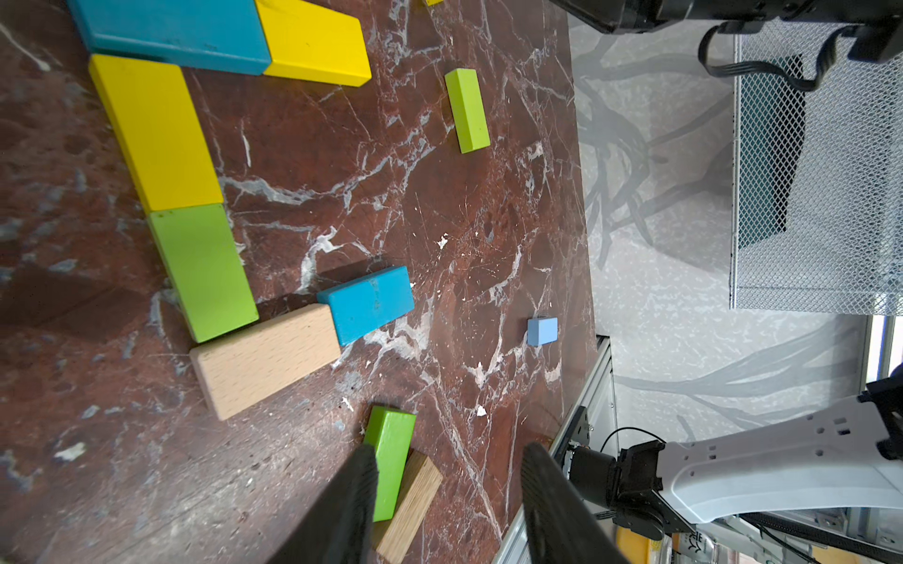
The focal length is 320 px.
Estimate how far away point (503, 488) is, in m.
0.34
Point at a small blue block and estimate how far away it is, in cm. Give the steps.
Pixel: (371, 300)
Endpoints: (359, 278), (382, 325)
Apparent size = sqrt((382 - 359)^2 + (325 - 278)^2) = 52 px
Actual size ≈ 3.1 cm
Depth = focal length * actual size / apparent size = 320 * 3.1 / 52 = 19.1 cm
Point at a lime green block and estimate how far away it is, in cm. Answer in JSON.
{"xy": [193, 233], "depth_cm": 12.6}
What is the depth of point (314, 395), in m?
0.18
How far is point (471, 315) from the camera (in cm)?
29.7
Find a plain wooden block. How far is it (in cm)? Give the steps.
Pixel: (265, 357)
Endpoints: (256, 325), (281, 389)
Apparent size = sqrt((281 - 256)^2 + (389 - 325)^2) = 69 px
Actual size ≈ 3.1 cm
Depth = focal length * actual size / apparent size = 320 * 3.1 / 69 = 14.4 cm
